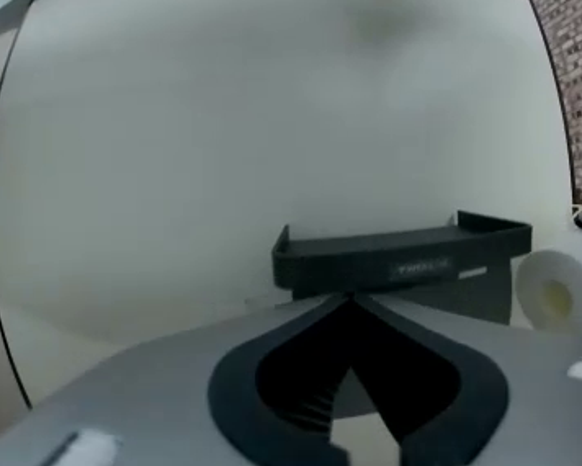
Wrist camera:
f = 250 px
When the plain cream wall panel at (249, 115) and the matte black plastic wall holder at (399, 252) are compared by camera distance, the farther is the plain cream wall panel.
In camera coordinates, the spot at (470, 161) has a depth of 21 cm.
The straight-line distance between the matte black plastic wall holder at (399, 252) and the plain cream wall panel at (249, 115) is 19 cm.
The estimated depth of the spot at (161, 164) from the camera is 24 cm.
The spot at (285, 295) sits 24 cm from the camera.
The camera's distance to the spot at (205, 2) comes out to 21 cm.
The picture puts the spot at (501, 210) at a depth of 22 cm.
